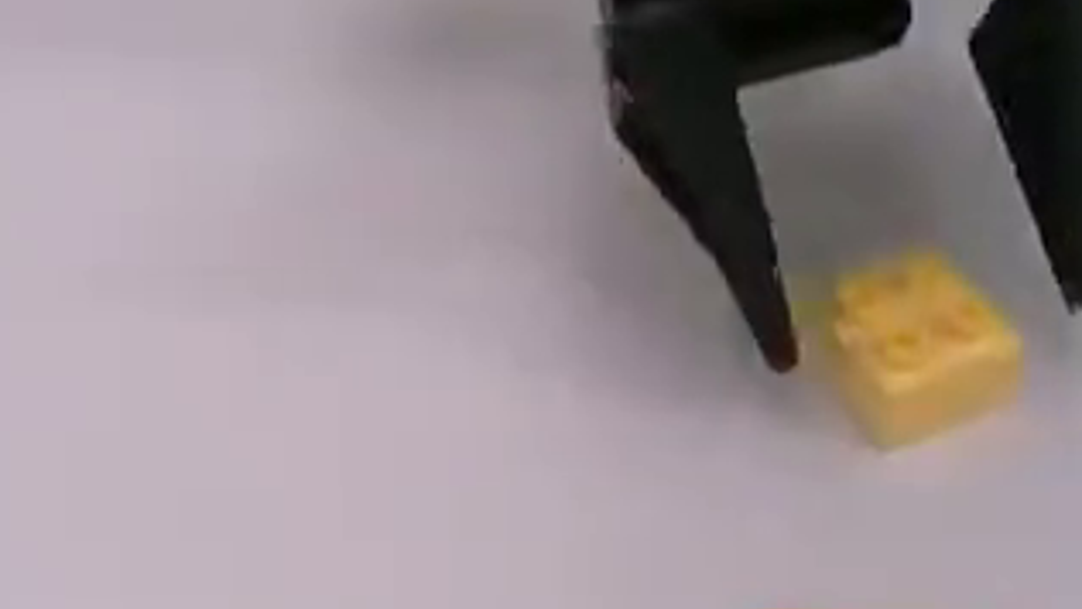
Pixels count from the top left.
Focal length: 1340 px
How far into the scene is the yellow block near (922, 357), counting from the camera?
Roughly 27.6 centimeters from the viewpoint.

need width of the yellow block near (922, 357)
Approximately 3.6 centimeters.

